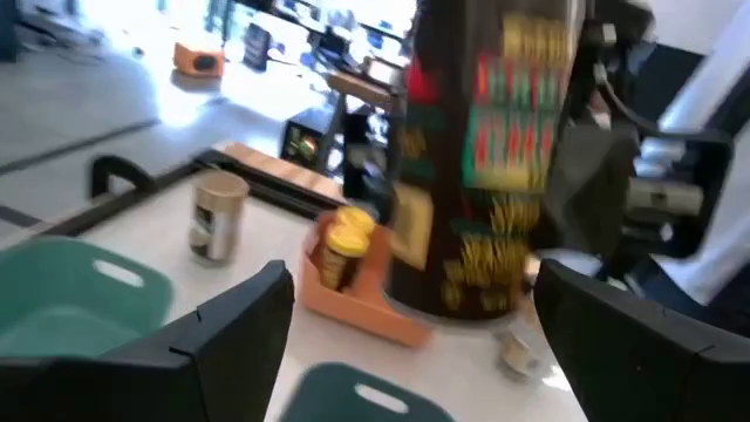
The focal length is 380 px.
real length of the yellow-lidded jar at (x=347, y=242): 78 mm
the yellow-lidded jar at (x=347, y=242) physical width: 45 mm
